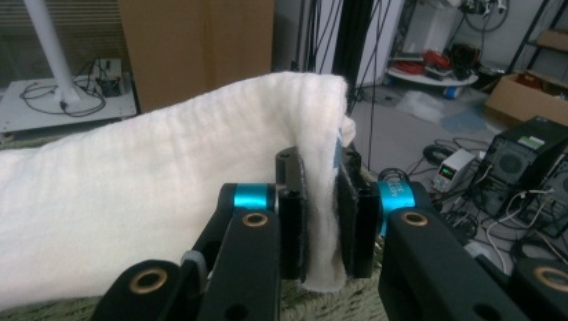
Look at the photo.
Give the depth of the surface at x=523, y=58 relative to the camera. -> Roughly 2.51 m.
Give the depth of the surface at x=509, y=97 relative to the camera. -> Roughly 2.00 m.
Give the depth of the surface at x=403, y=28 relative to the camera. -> Roughly 2.59 m.
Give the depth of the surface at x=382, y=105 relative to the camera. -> Roughly 2.27 m.
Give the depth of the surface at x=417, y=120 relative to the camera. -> Roughly 2.11 m.
